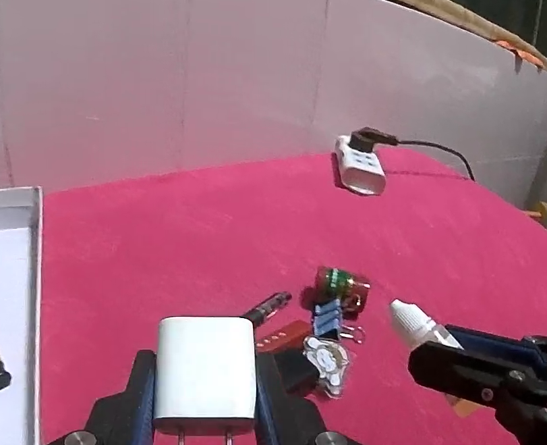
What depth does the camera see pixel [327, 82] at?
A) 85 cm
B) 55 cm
B) 55 cm
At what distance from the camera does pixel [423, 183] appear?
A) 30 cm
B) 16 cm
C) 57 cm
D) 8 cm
C) 57 cm
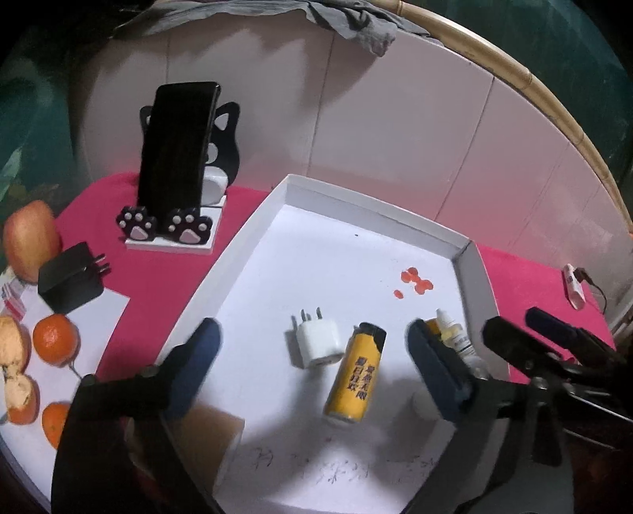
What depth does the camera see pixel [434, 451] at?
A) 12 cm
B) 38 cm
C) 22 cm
A) 12 cm
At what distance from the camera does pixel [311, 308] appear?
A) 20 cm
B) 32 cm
A) 20 cm
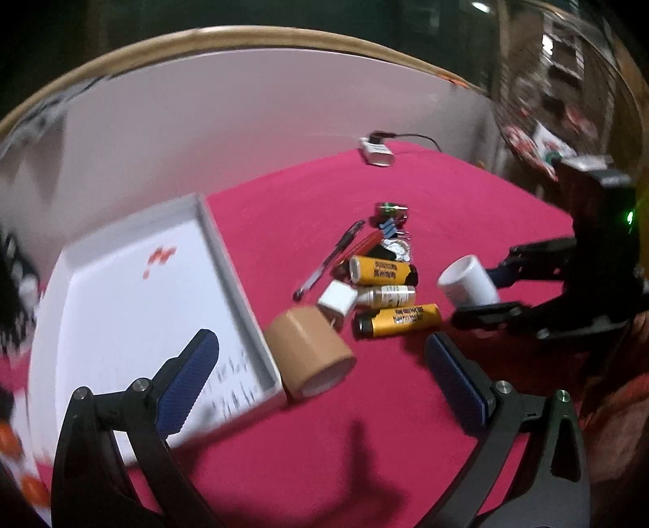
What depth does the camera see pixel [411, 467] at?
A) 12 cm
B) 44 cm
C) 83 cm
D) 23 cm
A) 12 cm
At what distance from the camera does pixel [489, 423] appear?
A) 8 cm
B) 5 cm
B) 5 cm
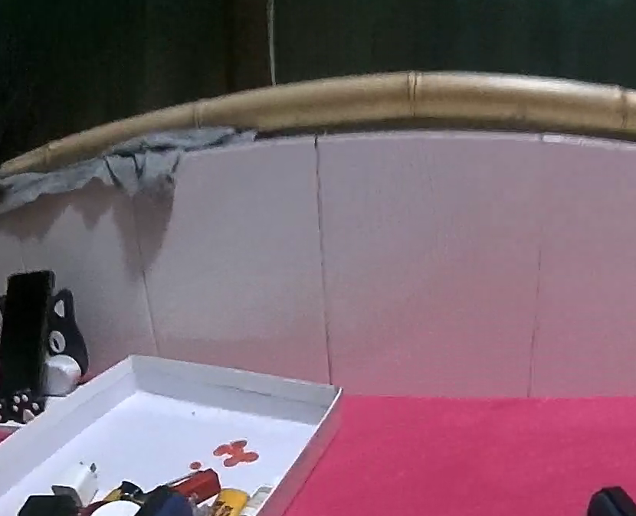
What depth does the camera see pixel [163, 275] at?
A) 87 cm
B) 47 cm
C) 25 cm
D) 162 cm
B) 47 cm
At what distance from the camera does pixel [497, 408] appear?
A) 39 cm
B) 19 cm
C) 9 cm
A) 39 cm
